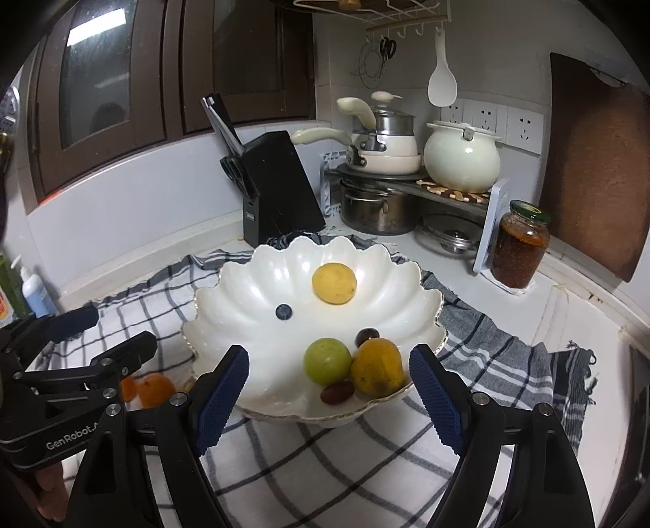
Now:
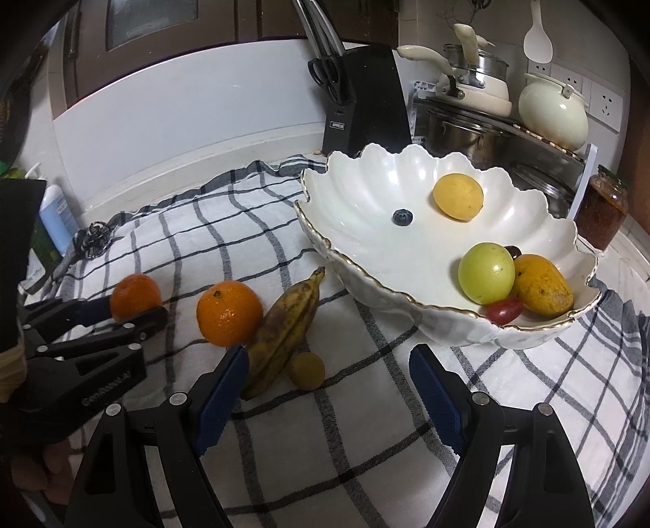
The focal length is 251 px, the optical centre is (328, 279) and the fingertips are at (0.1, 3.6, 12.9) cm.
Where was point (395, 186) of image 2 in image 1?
[280, 281]
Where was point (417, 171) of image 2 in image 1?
[300, 265]
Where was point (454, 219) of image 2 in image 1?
[332, 304]
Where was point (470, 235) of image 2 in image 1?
[343, 318]
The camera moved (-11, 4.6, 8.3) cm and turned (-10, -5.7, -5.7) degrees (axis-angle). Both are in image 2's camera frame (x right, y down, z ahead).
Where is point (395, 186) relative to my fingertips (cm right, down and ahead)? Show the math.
Same point in image 1: (280, 281)
Lens distortion: small
Without the rotation = (280, 281) rotated by (10, 5.7, 5.7) degrees = (307, 234)
Parallax in x = 307 − 395 = -88 px
Pixels from centre = 307 − 328 = -21 px
Depth = (focal length × move right − pixels from centre × move ahead) ÷ parallax = (251 × (-11) − (-21) × 8.3) ÷ (-88) = (-2761 − (-174.3)) ÷ (-88) = -2586.7 ÷ (-88) = 29.4 cm
Right of the camera ≈ 8.4 cm
Down from the camera ≈ -11.7 cm
Offset = (right, down, depth) − fingertips = (8.4, -11.7, 29.4) − (0.1, 3.6, 12.9) = (8.3, -15.3, 16.5) cm
Is that point where the fingertips would close? no
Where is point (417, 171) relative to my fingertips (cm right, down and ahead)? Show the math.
Same point in image 1: (300, 265)
Lens distortion: too large to triangulate
Estimated depth ≈ 28.6 cm
Right of the camera ≈ 11.4 cm
Down from the camera ≈ -13.8 cm
Offset = (right, down, depth) − fingertips = (11.4, -13.8, 28.6) − (0.1, 3.6, 12.9) = (11.3, -17.4, 15.7) cm
Is that point where the fingertips would close? no
